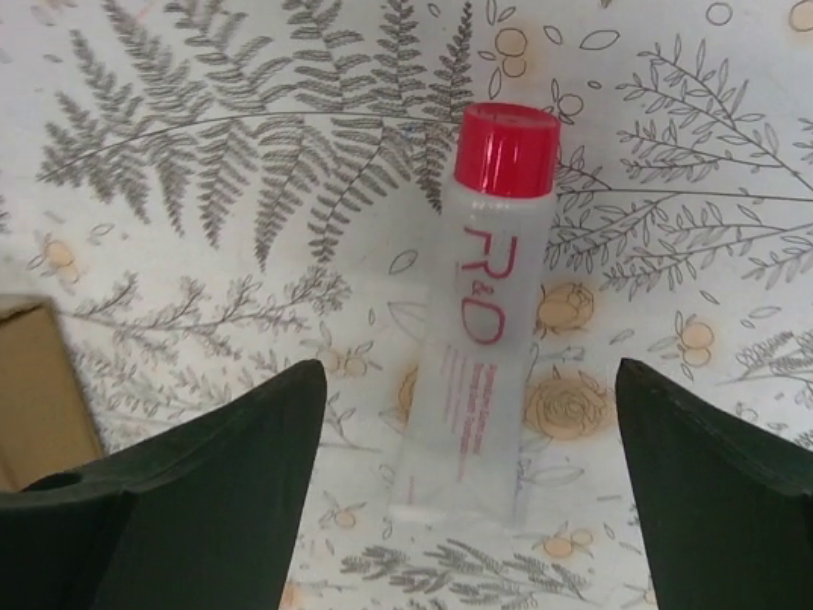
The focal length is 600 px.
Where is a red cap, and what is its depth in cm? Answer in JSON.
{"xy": [510, 140], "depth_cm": 15.0}
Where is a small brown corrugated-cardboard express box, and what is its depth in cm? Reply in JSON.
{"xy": [43, 430], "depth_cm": 21.9}
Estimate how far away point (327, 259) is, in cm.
20.2
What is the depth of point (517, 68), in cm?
17.0
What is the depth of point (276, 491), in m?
0.113
